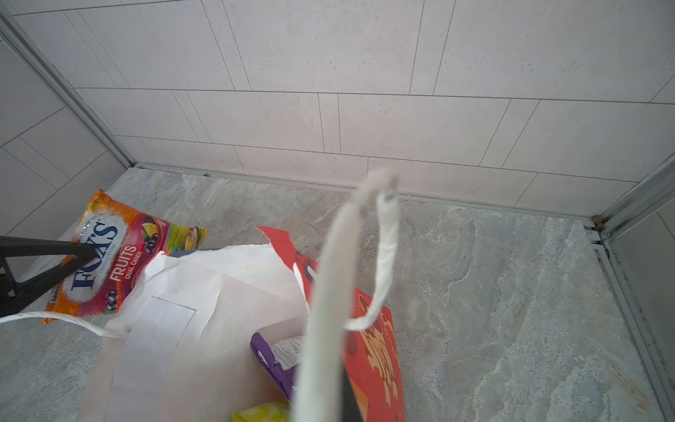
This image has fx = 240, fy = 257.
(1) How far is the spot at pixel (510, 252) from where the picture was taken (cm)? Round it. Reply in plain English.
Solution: The spot at pixel (510, 252) sits 43 cm from the camera.
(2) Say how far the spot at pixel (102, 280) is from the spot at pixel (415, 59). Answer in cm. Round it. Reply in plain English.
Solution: A string stretched from the spot at pixel (102, 280) to the spot at pixel (415, 59) would measure 49 cm.
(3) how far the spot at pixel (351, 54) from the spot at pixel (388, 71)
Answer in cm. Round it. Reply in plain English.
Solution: Measured point to point, the spot at pixel (351, 54) and the spot at pixel (388, 71) are 6 cm apart.
